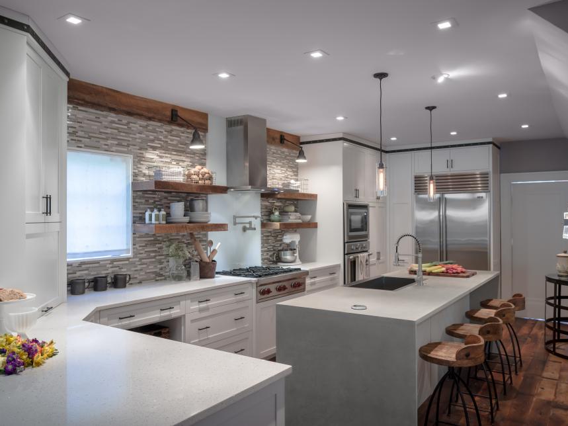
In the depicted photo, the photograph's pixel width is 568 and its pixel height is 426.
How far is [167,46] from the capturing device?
2975 mm

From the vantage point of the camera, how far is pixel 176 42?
2.90 metres

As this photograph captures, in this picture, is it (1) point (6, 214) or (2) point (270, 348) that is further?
(2) point (270, 348)

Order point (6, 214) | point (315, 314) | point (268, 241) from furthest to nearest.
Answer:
point (268, 241)
point (315, 314)
point (6, 214)

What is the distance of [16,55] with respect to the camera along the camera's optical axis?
2.40 m

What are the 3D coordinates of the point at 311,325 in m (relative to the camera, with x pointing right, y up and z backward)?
(0.18, -0.75, -3.05)

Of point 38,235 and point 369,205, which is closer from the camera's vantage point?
point 38,235

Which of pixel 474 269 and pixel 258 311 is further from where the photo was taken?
pixel 474 269

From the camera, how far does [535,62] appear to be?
338 cm

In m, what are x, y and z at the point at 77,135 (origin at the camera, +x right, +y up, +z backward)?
(-1.67, 0.63, -3.66)

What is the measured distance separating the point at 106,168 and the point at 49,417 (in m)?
2.91

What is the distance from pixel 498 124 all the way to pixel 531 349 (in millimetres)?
2646

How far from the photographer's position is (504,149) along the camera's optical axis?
6999mm

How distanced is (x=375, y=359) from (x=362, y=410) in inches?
13.0

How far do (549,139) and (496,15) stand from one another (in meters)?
4.87

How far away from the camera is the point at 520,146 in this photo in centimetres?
688

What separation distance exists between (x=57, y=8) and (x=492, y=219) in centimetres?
597

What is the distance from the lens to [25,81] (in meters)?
2.45

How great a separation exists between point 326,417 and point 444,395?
54.9 inches

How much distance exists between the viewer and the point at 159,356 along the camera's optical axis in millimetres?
1981

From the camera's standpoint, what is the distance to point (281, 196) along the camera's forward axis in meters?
5.58

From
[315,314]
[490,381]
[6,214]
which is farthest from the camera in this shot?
[490,381]

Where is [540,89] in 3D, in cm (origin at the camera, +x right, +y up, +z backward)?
(226, 109, -410)
